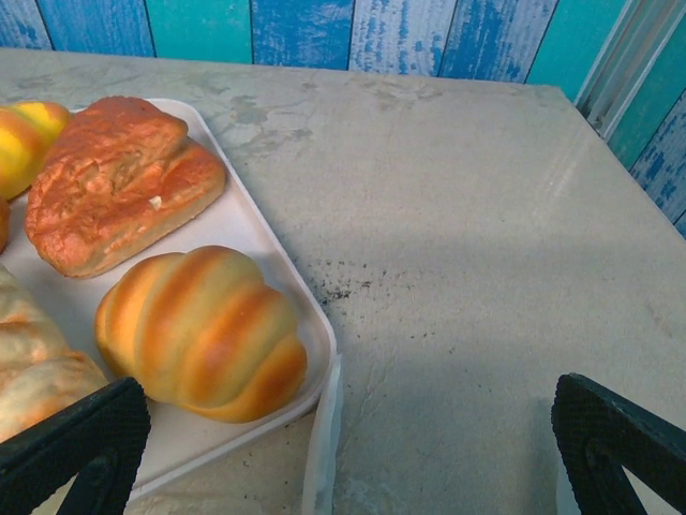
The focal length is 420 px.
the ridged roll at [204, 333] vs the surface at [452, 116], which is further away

surface at [452, 116]

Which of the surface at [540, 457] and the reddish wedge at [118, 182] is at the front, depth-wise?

surface at [540, 457]

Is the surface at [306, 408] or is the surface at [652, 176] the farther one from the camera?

surface at [652, 176]

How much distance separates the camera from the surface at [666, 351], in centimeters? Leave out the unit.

21.9

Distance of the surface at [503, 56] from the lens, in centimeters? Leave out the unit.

42.2

